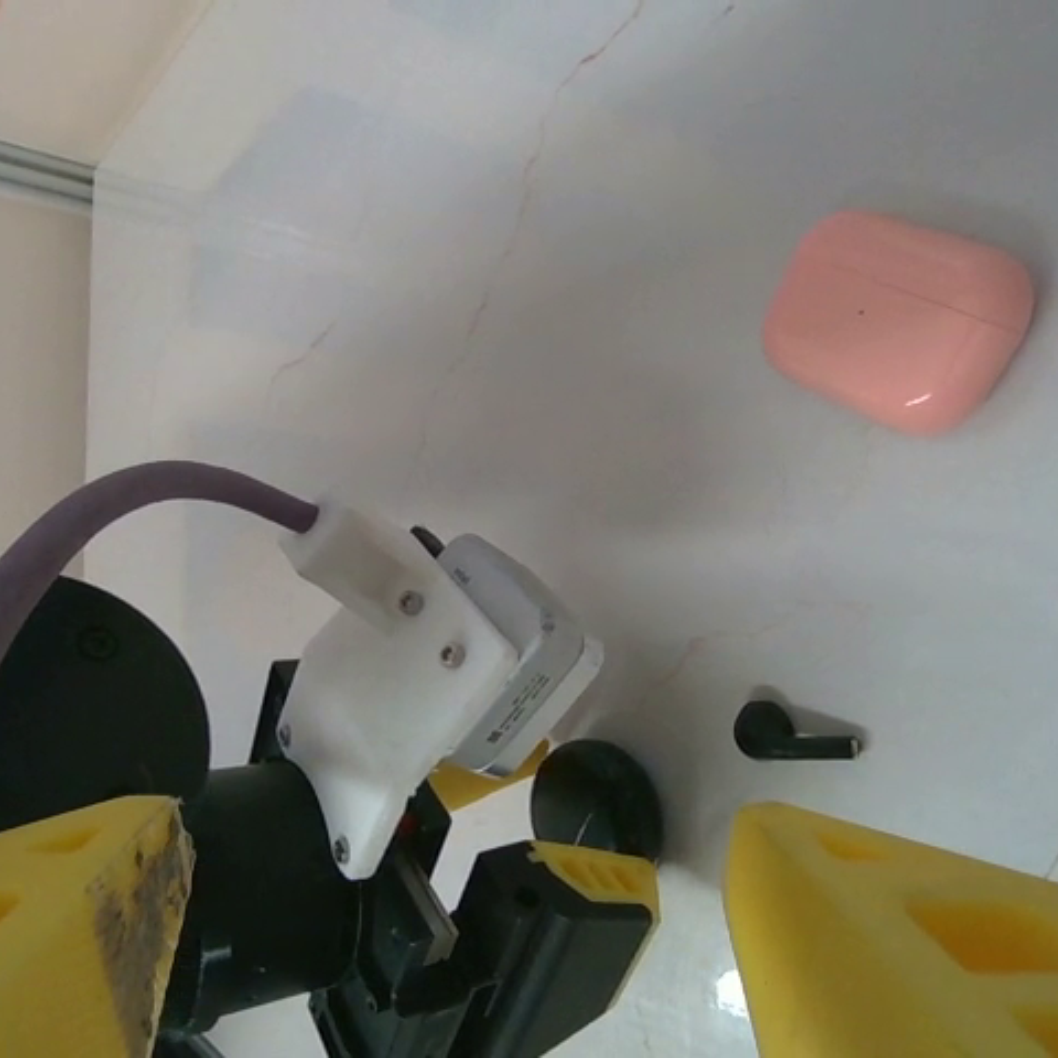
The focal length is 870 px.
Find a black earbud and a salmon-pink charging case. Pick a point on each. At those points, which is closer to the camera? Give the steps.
Black earbud: at (790, 732), depth ≈ 23.4 cm
Salmon-pink charging case: at (900, 316), depth ≈ 19.8 cm
Compare the depths: 19.8 < 23.4
Answer: salmon-pink charging case
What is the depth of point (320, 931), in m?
0.20
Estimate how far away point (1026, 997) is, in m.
0.06
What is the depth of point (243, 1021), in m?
0.51
